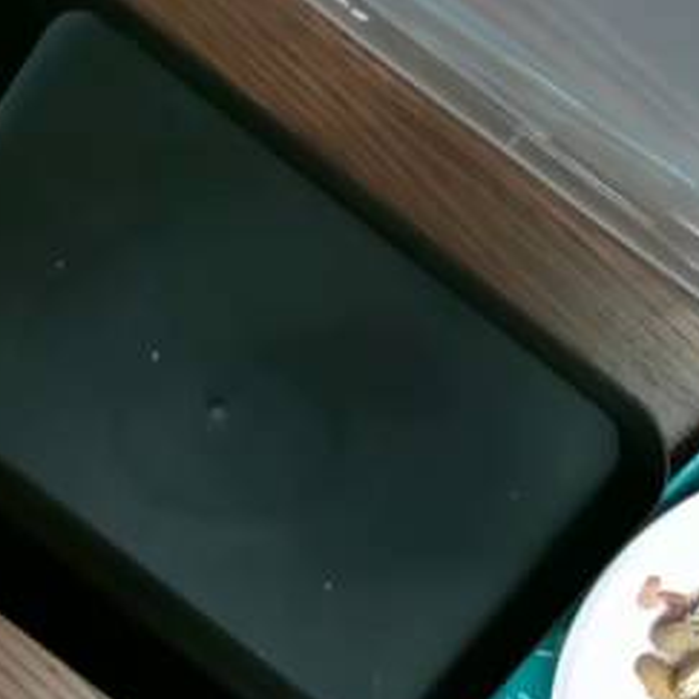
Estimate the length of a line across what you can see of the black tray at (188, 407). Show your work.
Real span ≈ 19.6 cm
Edge pixels: (8, 616), (349, 181)
Apparent span = √((349 - 8)² + (616 - 181)²) = 553 px
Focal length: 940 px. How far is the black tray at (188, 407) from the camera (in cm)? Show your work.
Distance from the camera = focal length × real span / apparent span = 940 × 19.6 / 553 = 33.3 cm
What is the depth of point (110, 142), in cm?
32.2
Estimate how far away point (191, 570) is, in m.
0.345
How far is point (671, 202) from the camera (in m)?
0.309
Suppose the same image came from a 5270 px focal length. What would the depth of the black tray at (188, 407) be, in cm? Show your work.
Distance from the camera = focal length × real span / apparent span = 5270 × 19.6 / 553 = 186.8 cm
